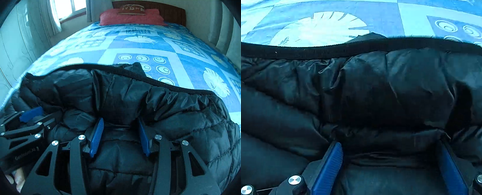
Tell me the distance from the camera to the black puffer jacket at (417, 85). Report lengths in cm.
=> 10.2 cm.
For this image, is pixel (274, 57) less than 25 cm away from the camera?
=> Yes.
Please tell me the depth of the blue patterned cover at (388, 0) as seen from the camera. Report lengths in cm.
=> 29.9 cm.
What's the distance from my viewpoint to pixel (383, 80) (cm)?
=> 10.7 cm.
